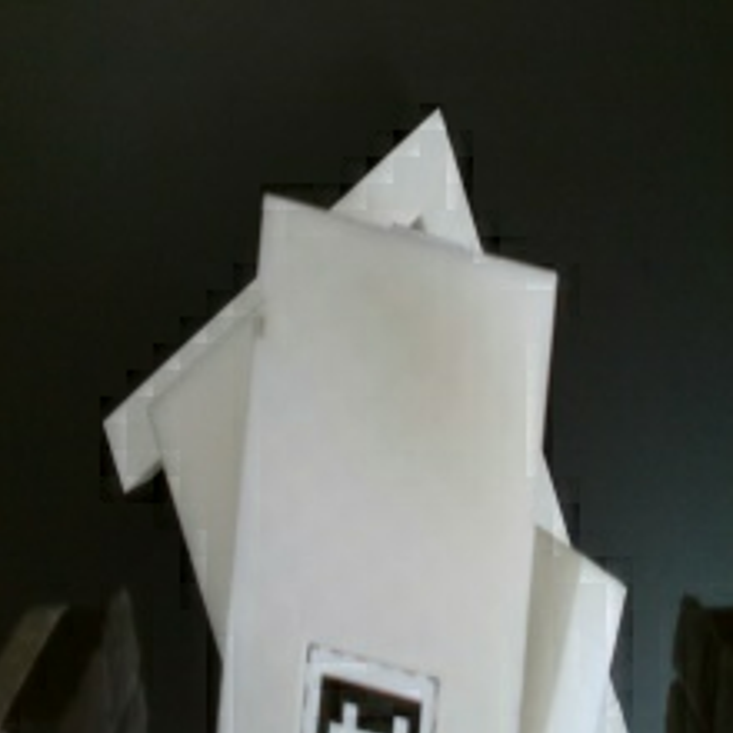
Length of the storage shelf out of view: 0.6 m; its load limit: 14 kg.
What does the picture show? Several flat white pieces are stacked at different angles over a dark surface, with a black-and-white square marker on the top one and gripper fingers at the lower corners.
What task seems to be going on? The gripper seems to be handling or stacking flat white pieces, though the exact task isn't clear.
Camera-to-point seen at (378, 398) range, in centimeters? No need to be exact. Format: JSON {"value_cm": 10}
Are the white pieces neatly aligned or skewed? They are skewed, overlapping at different angles.
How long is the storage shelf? 0.6 m
